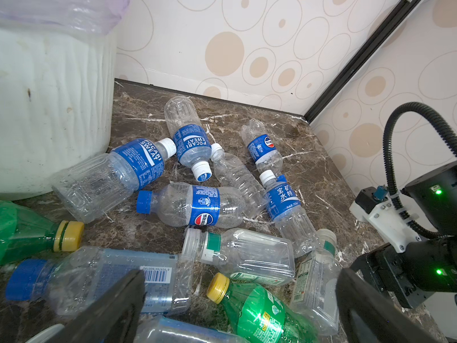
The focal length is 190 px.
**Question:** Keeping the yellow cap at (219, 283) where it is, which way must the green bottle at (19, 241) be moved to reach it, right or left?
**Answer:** Right.

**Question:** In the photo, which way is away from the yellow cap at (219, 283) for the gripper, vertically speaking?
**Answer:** Up.

